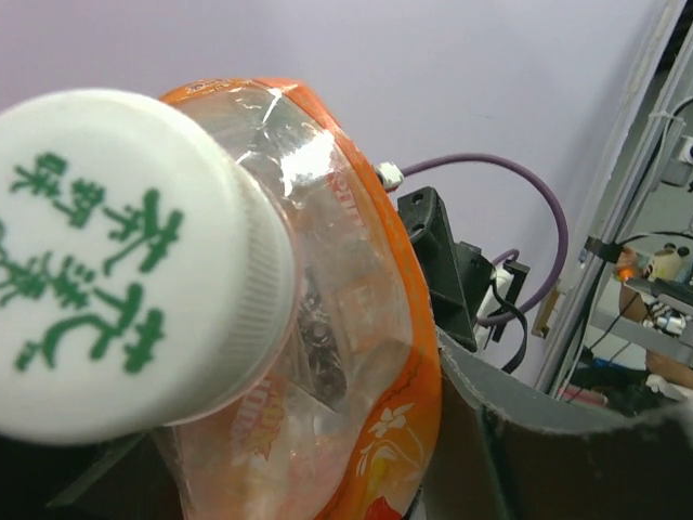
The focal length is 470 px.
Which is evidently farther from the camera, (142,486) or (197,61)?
(197,61)

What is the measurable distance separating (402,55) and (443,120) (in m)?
0.125

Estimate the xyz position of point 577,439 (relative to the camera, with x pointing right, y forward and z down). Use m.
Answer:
(0.021, 0.042, 0.016)

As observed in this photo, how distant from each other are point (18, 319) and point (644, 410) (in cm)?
156.5

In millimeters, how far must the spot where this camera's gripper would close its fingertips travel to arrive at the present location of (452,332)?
98

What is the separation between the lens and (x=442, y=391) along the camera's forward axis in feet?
0.306

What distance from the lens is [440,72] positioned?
0.777 meters

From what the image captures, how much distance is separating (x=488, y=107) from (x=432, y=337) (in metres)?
0.777

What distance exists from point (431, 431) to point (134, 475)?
0.057 metres

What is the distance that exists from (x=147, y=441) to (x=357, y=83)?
775 millimetres

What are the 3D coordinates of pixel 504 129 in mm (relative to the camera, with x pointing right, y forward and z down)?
(267, 799, -221)

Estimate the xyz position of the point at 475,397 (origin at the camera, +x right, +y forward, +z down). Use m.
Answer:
(0.022, 0.080, 0.023)

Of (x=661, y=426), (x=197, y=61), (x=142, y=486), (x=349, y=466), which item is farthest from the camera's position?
(x=197, y=61)

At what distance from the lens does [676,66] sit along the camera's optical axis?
0.672 m

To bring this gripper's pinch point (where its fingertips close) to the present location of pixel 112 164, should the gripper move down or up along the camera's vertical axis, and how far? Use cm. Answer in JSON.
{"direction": "up", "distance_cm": 3.0}

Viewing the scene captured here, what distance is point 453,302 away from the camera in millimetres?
226

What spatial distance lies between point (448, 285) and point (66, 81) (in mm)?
778

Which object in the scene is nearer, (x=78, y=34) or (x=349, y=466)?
(x=349, y=466)

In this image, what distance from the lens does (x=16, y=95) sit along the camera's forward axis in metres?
0.753

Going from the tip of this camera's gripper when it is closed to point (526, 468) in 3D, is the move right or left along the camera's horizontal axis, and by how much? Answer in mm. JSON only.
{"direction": "right", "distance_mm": 28}

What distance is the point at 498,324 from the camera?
1.867ft

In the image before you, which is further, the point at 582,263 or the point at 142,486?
the point at 582,263

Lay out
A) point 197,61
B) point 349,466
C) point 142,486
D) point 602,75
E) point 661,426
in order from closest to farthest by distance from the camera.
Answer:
point 661,426 < point 142,486 < point 349,466 < point 197,61 < point 602,75

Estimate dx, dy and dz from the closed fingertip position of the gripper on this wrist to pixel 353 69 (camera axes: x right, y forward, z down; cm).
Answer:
(1.9, 62.3, -33.1)

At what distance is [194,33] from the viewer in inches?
28.41

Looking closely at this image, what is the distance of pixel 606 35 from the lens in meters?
0.770

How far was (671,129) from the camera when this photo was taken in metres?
0.671
